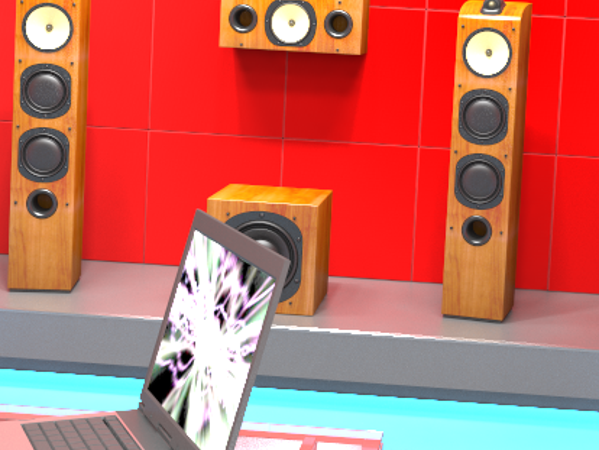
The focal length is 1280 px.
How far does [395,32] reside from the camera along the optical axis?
459cm

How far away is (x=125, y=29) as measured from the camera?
187 inches

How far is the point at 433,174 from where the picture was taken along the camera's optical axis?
466 cm

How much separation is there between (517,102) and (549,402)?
97cm

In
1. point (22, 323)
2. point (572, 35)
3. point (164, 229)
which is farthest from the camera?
point (164, 229)

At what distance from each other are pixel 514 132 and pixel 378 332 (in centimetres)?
76

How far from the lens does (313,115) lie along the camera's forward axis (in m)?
4.69

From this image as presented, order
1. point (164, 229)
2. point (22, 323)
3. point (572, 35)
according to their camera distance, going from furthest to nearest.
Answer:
point (164, 229), point (572, 35), point (22, 323)

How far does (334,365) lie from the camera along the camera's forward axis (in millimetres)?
4011

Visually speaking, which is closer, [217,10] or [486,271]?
[486,271]

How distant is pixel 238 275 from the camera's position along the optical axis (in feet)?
5.08

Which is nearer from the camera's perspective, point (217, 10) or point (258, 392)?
point (258, 392)

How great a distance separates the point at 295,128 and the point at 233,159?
0.85ft

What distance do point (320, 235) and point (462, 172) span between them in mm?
505

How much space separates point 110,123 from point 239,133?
0.48m

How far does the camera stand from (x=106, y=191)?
4.86m

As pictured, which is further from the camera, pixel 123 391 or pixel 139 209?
pixel 139 209

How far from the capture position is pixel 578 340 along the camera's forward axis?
398 centimetres

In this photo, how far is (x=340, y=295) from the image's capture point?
14.7 ft

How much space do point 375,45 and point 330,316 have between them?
3.43 feet

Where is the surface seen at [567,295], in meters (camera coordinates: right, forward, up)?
(0.97, 4.60, -0.26)

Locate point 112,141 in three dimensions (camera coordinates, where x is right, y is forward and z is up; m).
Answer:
(-0.69, 4.82, 0.31)

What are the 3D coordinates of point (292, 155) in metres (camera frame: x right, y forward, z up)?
(-0.02, 4.73, 0.26)
